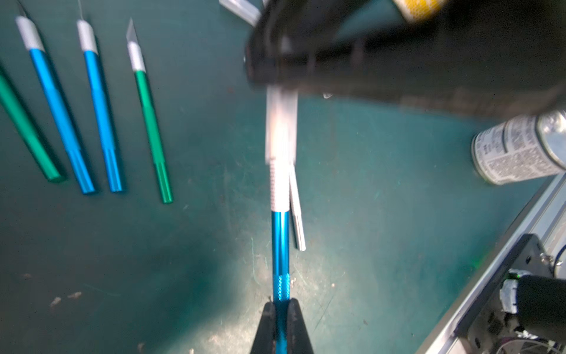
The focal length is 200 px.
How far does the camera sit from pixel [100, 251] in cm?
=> About 12.4 cm.
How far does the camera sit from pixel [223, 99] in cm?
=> About 16.4 cm.
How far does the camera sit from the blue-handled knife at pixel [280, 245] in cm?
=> About 8.4 cm.
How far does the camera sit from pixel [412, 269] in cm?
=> About 20.1 cm.
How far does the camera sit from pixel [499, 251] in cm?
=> About 25.0 cm.
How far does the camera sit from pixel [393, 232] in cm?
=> About 20.0 cm.
